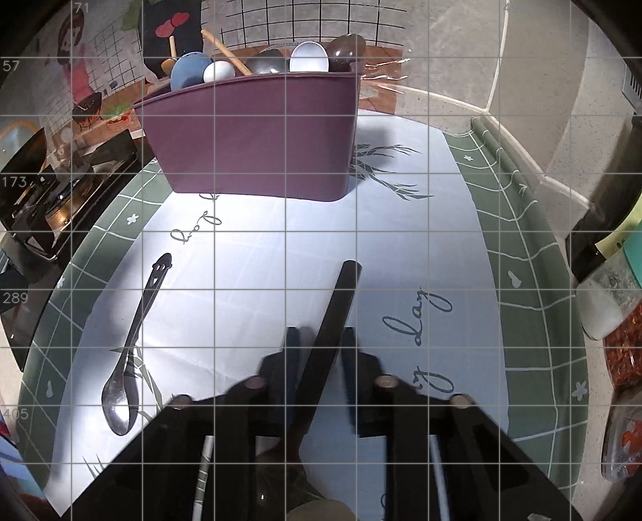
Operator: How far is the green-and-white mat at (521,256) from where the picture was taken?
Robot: Approx. 16.0 cm.
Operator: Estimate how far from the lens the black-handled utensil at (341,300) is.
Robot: Approx. 14.3 cm.
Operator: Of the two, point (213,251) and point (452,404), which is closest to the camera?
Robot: Point (452,404).
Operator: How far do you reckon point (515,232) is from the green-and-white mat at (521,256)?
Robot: Approx. 3.0 cm.
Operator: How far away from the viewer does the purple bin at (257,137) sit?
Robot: Approx. 15.0 cm.
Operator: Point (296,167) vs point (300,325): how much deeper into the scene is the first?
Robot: Approx. 3.6 cm.
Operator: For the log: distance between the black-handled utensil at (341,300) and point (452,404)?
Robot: Approx. 9.0 cm.
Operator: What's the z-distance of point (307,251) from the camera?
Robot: Approx. 16.5 cm.
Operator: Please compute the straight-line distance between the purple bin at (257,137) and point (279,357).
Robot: Approx. 14.3 cm.
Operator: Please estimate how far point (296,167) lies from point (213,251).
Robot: Approx. 8.6 cm.
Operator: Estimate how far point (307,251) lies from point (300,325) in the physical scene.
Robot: Approx. 5.4 cm.
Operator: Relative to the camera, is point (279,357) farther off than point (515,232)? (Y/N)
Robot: N.
